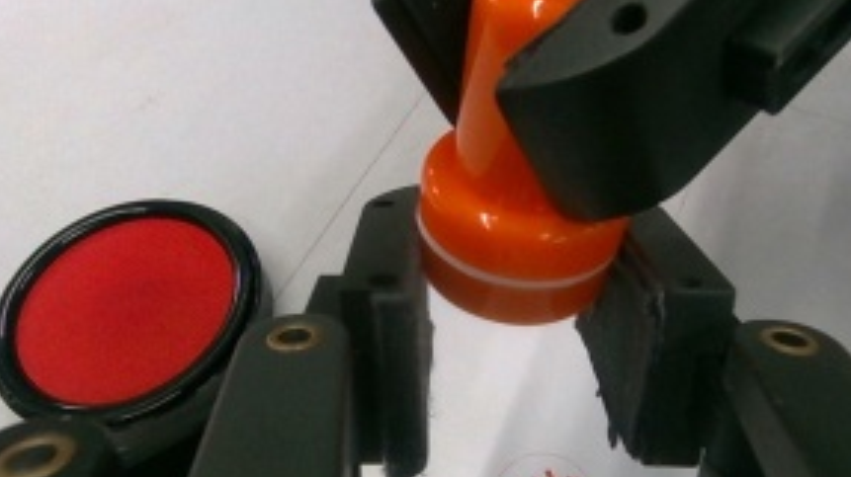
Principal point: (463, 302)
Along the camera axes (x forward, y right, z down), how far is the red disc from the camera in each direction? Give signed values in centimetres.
16.5, -8.6, -0.1
